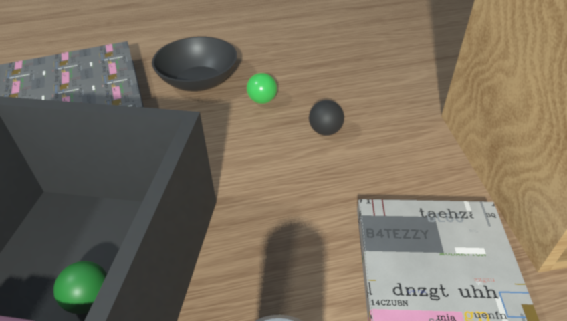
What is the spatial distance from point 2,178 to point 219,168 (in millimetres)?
211

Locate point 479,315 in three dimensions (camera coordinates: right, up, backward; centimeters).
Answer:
(15.7, -12.4, -36.0)

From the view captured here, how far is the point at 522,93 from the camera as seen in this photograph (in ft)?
1.318

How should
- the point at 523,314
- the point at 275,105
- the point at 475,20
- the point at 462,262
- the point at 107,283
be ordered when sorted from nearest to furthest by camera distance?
the point at 107,283 → the point at 523,314 → the point at 462,262 → the point at 475,20 → the point at 275,105

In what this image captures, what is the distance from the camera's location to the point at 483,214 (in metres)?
0.434

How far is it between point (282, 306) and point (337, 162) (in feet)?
0.614

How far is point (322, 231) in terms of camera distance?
1.457 ft

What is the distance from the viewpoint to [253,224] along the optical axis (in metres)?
0.452

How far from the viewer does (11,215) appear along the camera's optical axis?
0.439 m

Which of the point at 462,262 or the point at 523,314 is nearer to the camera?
the point at 523,314

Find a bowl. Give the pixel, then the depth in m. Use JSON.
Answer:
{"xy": [194, 63], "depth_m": 0.657}

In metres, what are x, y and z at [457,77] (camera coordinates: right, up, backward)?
(0.200, 0.096, -0.519)

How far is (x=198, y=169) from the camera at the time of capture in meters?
0.402

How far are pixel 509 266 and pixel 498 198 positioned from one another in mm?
88

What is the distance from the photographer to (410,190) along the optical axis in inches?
18.94

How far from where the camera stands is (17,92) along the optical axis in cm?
56.8

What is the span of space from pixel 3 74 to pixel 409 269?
56.6 cm

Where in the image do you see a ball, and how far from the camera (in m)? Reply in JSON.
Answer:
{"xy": [79, 286], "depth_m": 0.357}

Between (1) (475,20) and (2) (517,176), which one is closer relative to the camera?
(2) (517,176)
